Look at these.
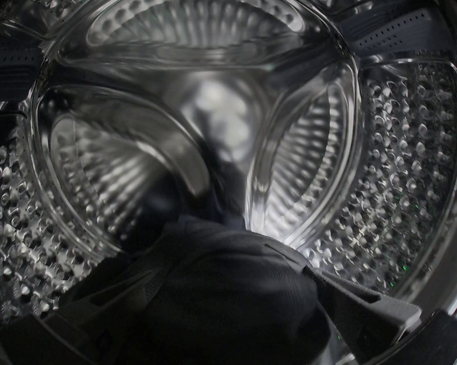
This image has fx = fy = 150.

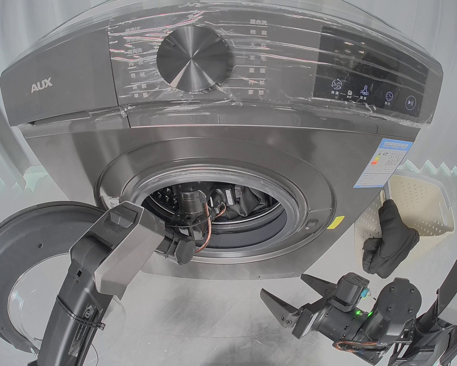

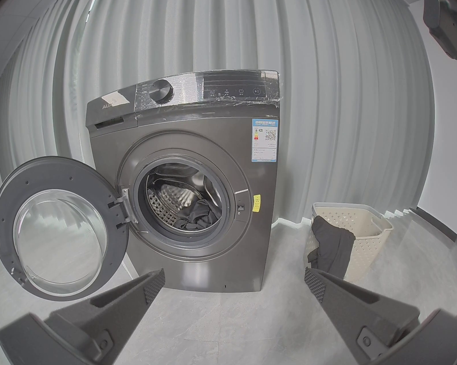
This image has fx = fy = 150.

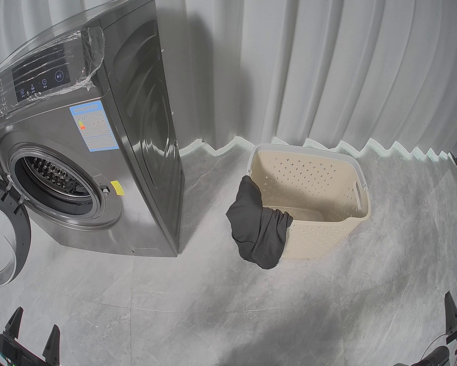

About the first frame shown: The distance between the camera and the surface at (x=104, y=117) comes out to 12.8 centimeters.
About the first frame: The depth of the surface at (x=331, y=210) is 23.7 centimeters.
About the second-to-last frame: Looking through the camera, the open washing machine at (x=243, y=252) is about 49.1 centimeters away.
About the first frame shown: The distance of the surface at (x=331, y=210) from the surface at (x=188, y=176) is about 25.4 centimeters.
